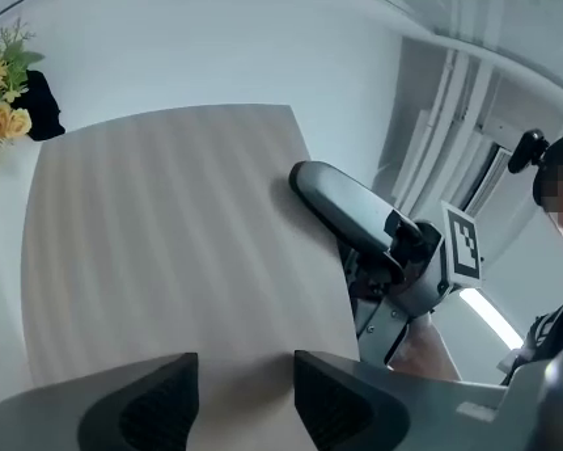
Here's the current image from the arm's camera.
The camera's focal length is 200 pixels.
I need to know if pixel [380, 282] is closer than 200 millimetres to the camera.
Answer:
Yes
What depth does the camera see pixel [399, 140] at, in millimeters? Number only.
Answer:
1794
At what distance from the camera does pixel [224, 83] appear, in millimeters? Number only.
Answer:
585
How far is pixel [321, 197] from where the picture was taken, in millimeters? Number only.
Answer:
122
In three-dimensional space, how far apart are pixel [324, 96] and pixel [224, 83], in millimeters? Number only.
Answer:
522
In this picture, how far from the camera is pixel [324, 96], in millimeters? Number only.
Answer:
899
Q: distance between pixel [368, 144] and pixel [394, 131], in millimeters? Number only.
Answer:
472
